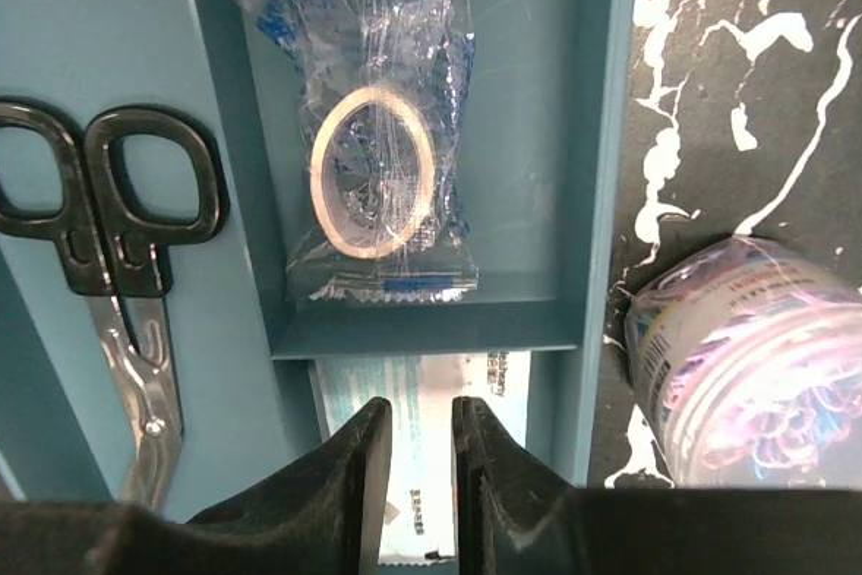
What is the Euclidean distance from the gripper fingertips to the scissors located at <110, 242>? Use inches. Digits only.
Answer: 3.5
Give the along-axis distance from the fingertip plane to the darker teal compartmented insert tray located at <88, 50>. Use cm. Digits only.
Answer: 4.8
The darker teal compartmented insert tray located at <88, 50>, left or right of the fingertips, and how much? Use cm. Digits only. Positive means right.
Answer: -7.1
